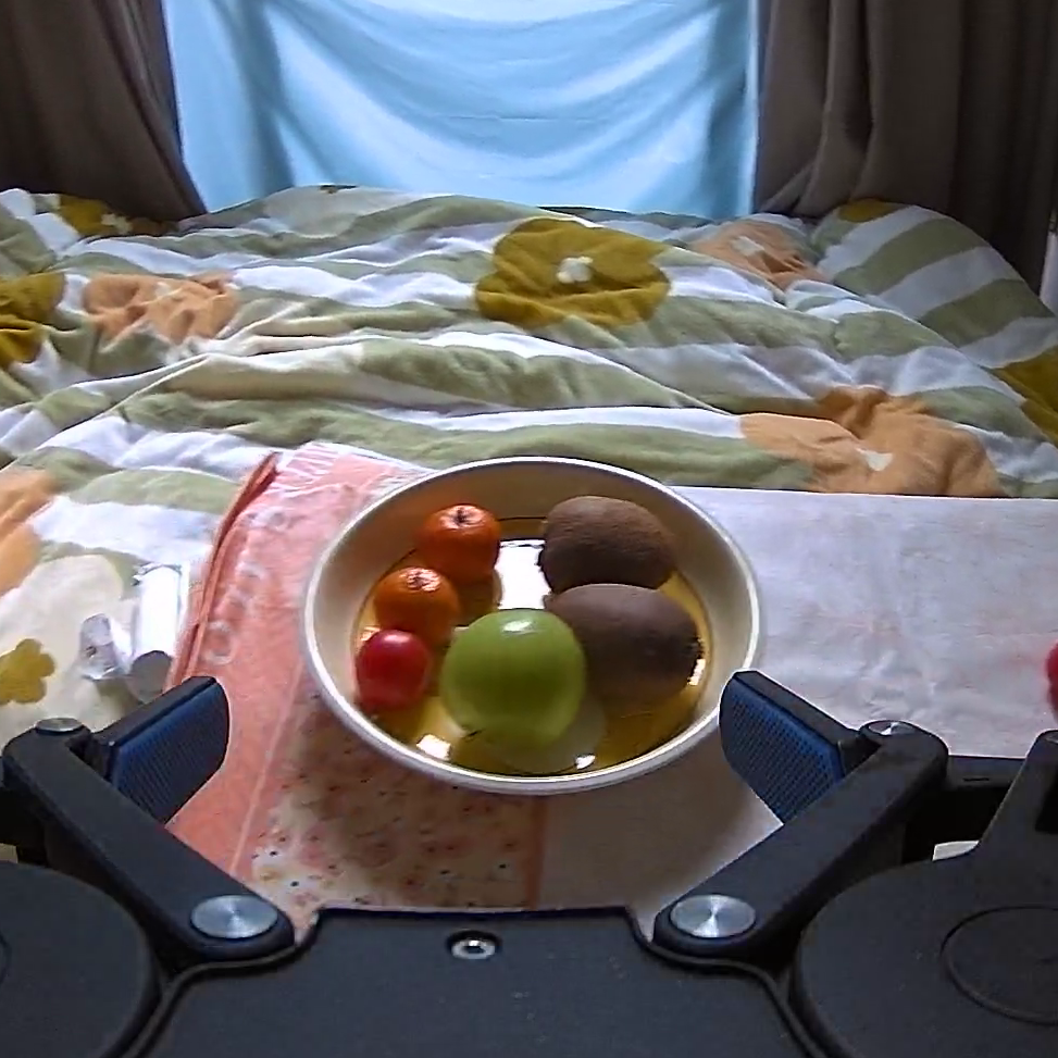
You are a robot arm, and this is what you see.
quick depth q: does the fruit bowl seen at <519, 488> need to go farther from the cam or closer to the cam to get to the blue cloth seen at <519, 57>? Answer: farther
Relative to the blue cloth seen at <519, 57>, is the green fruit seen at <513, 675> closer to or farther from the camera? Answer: closer
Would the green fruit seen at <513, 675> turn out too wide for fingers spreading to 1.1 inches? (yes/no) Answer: Yes
